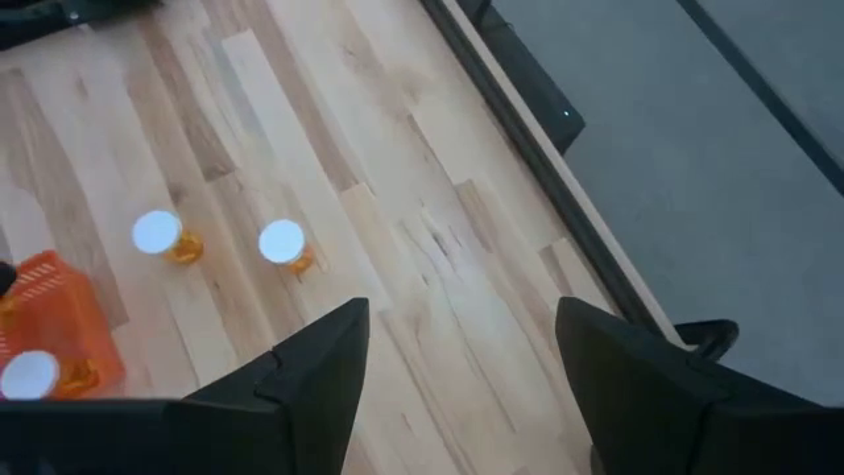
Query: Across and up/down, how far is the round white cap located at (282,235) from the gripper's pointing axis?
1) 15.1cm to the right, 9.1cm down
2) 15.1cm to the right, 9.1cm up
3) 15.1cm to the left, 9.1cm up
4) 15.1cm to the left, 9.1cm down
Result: 4
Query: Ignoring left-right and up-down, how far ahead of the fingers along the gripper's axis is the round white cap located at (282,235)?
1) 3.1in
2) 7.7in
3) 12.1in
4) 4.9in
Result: 3
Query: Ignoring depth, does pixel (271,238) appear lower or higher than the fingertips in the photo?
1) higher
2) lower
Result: 1
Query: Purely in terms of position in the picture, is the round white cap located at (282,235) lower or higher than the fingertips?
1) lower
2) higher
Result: 2
